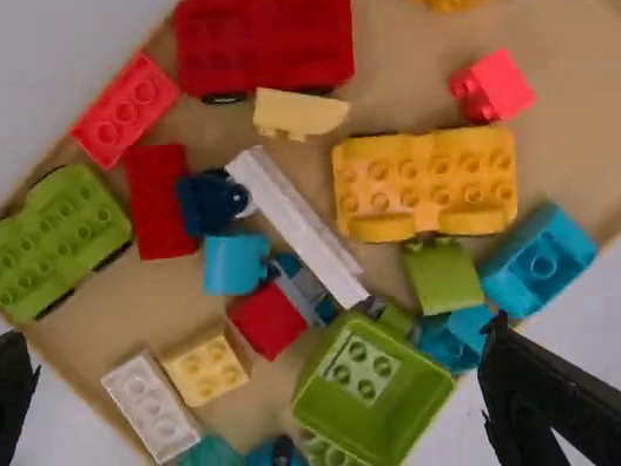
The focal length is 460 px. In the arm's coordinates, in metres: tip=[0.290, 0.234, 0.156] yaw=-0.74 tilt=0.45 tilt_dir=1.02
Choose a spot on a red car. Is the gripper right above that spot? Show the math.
Red car: pixel (265, 34)
Where the gripper would land: (283, 241)
Offset right in the picture ≈ -0.007 m
Offset up in the picture ≈ 0.113 m
Picture right, in the arm's axes = (cos(yaw), sin(yaw)) = (cos(-0.74), sin(-0.74)) = (0.738, -0.674)
Picture up, in the arm's axes = (-sin(yaw), cos(yaw)) = (0.674, 0.738)
Move = offset right × picture right + offset up × picture up = -0.007 × (0.738, -0.674) + 0.113 × (0.674, 0.738) = (0.071, 0.088) m
New position = tip + move = (0.290, 0.234) + (0.071, 0.088) = (0.361, 0.322) m
Length of the move = √(0.071² + 0.088²) = 0.113 m
Lined up (within 0.02 m)? 0.113 ≥ 0.02, so no
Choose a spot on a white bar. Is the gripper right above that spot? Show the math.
White bar: pixel (296, 227)
Where the gripper would land: (283, 241)
Offset right in the picture ≈ 0.008 m
Offset up in the picture ≈ 0.012 m
Picture right, in the arm's axes = (cos(yaw), sin(yaw)) = (cos(-0.74), sin(-0.74)) = (0.738, -0.674)
Picture up, in the arm's axes = (-sin(yaw), cos(yaw)) = (0.674, 0.738)
Move = offset right × picture right + offset up × picture up = 0.008 × (0.738, -0.674) + 0.012 × (0.674, 0.738) = (0.014, 0.003) m
New position = tip + move = (0.290, 0.234) + (0.014, 0.003) = (0.304, 0.237) m
Length of the move = √(0.014² + 0.003²) = 0.014 m
Lined up (within 0.02 m)? 0.014 < 0.02, so yes
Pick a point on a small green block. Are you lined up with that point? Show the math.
Small green block: pixel (444, 275)
Where the gripper would land: (283, 241)
Offset right in the picture ≈ 0.088 m
Offset up in the picture ≈ -0.016 m
Picture right, in the arm's axes = (cos(yaw), sin(yaw)) = (cos(-0.74), sin(-0.74)) = (0.738, -0.674)
Picture up, in the arm's axes = (-sin(yaw), cos(yaw)) = (0.674, 0.738)
Move = offset right × picture right + offset up × picture up = 0.088 × (0.738, -0.674) + (-0.016) × (0.674, 0.738) = (0.054, -0.071) m
New position = tip + move = (0.290, 0.234) + (0.054, -0.071) = (0.344, 0.163) m
Length of the move = √(0.054² + (-0.071)²) = 0.089 m
Lined up (within 0.02 m)? 0.089 ≥ 0.02, so no
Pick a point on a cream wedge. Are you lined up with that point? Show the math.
Cream wedge: pixel (298, 115)
Where the gripper would land: (283, 241)
Offset right in the picture ≈ 0.010 m
Offset up in the picture ≈ 0.070 m
Picture right, in the arm's axes = (cos(yaw), sin(yaw)) = (cos(-0.74), sin(-0.74)) = (0.738, -0.674)
Picture up, in the arm's axes = (-sin(yaw), cos(yaw)) = (0.674, 0.738)
Move = offset right × picture right + offset up × picture up = 0.010 × (0.738, -0.674) + 0.070 × (0.674, 0.738) = (0.055, 0.045) m
New position = tip + move = (0.290, 0.234) + (0.055, 0.045) = (0.345, 0.279) m
Length of the move = √(0.055² + 0.045²) = 0.071 m
Lined up (within 0.02 m)? 0.071 ≥ 0.02, so no
